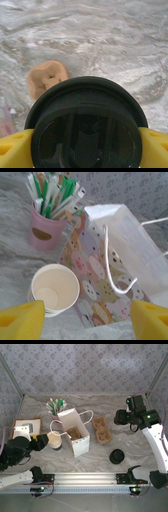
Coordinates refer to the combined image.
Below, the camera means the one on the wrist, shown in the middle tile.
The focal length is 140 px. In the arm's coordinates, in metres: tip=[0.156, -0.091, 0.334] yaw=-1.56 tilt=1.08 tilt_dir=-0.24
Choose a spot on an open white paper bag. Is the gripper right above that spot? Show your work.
Open white paper bag: at (129, 242)
Spot straight below the gripper: (34, 334)
Error right in the image ≈ 0.155 m
Error up in the image ≈ 0.183 m
Image right, in the arm's axes = (cos(yaw), sin(yaw)) = (cos(-1.56), sin(-1.56)) = (0.011, -1.000)
Image up, in the arm's axes = (-sin(yaw), cos(yaw)) = (1.000, 0.011)
Move = error right · image right + error up · image up = 0.155 · (0.011, -1.000) + 0.183 · (1.000, 0.011) = (0.185, -0.153) m
Goal = tip + move = (0.156, -0.091) + (0.185, -0.153) = (0.341, -0.244) m
Length of the move = √(0.185² + (-0.153)²) = 0.240 m
Lined up (within 0.02 m)? 0.240 ≥ 0.02, so no
